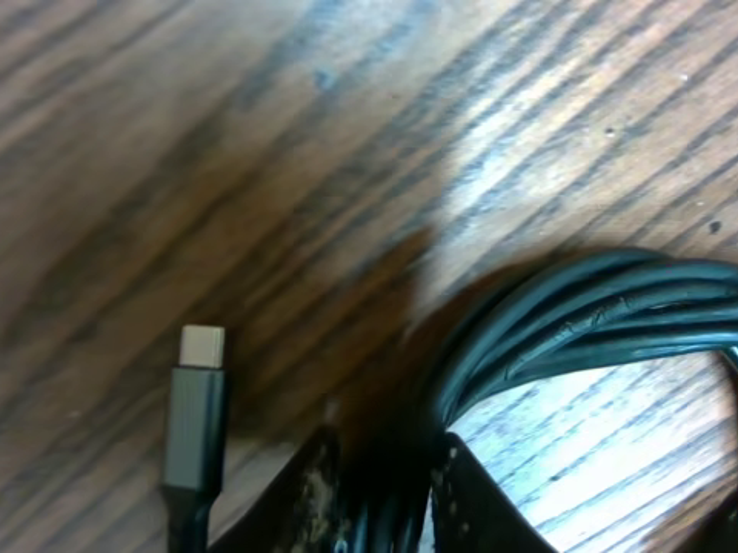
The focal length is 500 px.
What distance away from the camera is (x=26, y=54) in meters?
0.081

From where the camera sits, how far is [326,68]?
8.5cm

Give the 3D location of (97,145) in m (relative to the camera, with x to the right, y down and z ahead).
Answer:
(-0.045, -0.022, 0.086)

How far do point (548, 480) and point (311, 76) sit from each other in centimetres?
9.8

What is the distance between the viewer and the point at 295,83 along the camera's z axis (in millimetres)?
85

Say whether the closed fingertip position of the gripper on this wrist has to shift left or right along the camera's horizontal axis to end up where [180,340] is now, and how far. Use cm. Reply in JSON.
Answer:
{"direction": "left", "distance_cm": 3.9}

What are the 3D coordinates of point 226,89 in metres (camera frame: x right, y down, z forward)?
(-0.024, -0.031, 0.085)

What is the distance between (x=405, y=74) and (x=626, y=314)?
0.196 feet

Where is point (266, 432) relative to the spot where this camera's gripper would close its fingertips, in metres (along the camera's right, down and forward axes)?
(-0.024, -0.002, 0.007)

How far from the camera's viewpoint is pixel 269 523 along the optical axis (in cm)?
6.0

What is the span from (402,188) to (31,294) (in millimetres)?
69

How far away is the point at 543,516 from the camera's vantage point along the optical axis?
0.114 meters

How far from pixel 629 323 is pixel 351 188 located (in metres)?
0.059

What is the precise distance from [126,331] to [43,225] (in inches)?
0.90

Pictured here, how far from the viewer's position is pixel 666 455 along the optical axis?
112 mm

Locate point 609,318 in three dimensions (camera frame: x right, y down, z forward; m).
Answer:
(0.045, 0.008, 0.091)

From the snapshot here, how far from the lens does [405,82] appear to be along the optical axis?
8.6 cm

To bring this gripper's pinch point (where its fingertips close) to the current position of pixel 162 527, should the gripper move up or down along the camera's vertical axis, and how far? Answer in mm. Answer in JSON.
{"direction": "down", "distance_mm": 19}

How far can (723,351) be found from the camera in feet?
0.330

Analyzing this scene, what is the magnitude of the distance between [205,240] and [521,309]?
59mm

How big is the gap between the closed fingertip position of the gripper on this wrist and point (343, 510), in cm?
1.9

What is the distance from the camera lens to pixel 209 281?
0.093 meters
